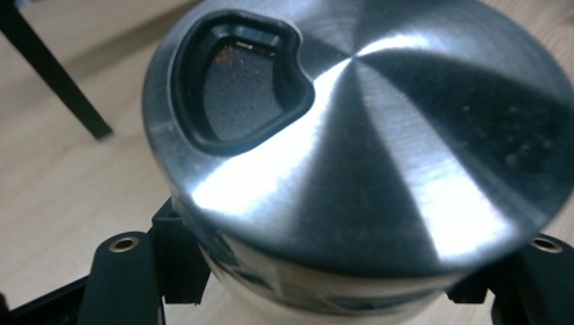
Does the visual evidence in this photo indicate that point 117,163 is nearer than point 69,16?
Yes

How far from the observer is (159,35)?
319 millimetres

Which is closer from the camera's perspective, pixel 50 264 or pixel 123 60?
pixel 50 264

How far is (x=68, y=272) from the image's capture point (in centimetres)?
18.2

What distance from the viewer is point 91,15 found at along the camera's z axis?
0.343m

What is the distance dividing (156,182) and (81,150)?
7.2 centimetres

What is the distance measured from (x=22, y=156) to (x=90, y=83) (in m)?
0.087

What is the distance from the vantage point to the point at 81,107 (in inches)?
8.08

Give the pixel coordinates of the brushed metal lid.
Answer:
(359,127)

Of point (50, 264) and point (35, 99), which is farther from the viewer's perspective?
point (35, 99)

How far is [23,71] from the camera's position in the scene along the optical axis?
0.288 metres

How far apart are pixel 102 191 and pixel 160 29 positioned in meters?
0.206

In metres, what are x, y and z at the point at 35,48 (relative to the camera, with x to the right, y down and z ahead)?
(-0.147, -0.067, 0.171)

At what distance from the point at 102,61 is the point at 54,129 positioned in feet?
0.298

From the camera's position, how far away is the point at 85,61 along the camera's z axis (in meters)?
0.296

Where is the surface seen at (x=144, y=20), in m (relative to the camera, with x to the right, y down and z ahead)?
(-0.164, -0.163, 0.335)

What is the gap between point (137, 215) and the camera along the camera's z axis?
0.655 ft

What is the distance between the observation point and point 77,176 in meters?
0.217
